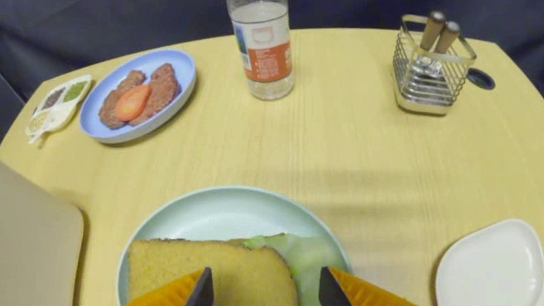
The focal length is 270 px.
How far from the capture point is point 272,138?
308 millimetres

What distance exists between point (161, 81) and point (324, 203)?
1.030 ft

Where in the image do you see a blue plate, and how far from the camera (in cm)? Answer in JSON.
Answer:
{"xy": [178, 70], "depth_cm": 39.3}

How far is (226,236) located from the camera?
22.7cm

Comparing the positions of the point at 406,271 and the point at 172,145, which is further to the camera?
the point at 172,145

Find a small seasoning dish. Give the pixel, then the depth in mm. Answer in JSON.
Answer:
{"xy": [59, 101], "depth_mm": 404}

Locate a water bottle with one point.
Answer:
(258, 21)

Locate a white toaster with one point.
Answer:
[9,252]

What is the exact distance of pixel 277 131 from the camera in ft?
1.03

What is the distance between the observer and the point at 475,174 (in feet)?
0.77

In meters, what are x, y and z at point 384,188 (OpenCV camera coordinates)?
(0.112, 0.041, 0.247)

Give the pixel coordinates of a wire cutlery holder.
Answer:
(431, 66)

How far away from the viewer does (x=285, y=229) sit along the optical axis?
0.22m

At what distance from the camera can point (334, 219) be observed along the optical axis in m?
0.24

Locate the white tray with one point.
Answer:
(493, 274)

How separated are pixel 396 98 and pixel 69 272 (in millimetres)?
453

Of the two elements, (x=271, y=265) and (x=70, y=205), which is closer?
(x=271, y=265)

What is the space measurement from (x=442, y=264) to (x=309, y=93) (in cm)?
28.3

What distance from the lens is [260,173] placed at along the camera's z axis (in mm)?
280

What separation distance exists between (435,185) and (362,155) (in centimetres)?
9.0

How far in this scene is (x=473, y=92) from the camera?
311 millimetres

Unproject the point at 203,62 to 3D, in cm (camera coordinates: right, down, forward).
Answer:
(-11.8, -18.1, 42.8)

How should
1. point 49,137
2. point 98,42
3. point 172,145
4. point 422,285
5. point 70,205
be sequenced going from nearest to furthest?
point 422,285
point 70,205
point 172,145
point 49,137
point 98,42
